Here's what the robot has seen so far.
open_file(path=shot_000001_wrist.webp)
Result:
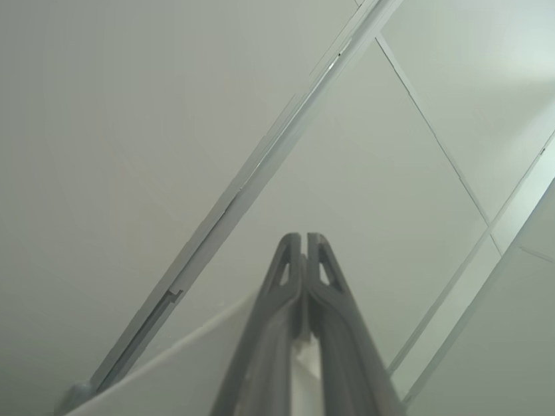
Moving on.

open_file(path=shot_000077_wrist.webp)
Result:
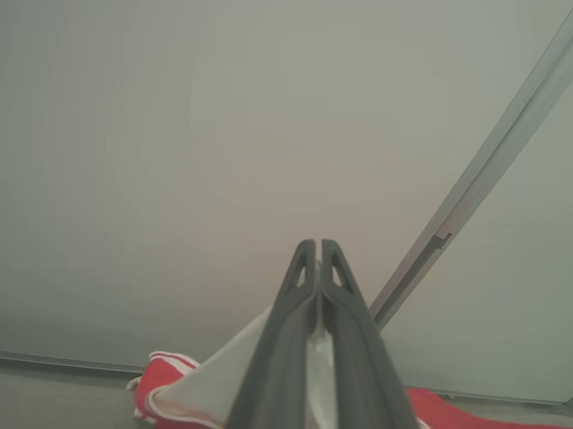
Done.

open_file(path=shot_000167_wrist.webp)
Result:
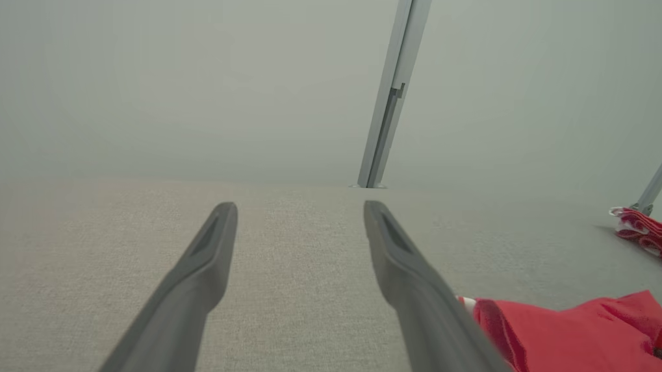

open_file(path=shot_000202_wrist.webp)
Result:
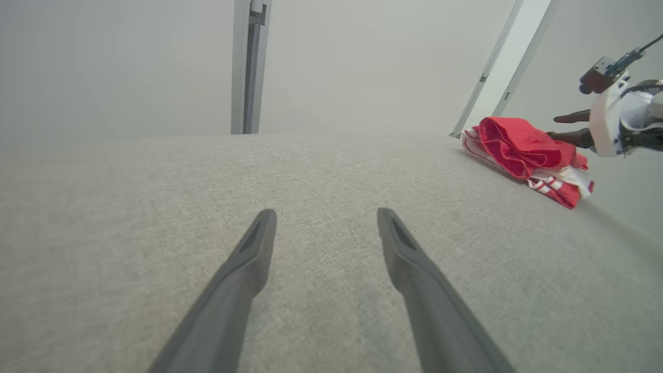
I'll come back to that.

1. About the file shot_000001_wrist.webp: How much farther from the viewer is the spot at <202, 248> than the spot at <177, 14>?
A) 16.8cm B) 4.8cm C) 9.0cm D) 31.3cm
A)
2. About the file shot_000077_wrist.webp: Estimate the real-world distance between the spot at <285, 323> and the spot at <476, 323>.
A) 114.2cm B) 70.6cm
B)
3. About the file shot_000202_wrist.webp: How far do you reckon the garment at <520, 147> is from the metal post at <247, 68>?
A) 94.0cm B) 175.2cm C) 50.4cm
C)
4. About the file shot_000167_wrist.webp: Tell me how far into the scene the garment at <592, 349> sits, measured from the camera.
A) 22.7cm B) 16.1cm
A)
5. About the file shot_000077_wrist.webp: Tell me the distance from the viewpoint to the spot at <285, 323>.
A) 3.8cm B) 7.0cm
B)
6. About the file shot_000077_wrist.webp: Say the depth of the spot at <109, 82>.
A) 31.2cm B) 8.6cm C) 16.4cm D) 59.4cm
A)
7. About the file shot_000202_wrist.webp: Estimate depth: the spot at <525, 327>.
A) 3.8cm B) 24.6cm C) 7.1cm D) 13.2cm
D)
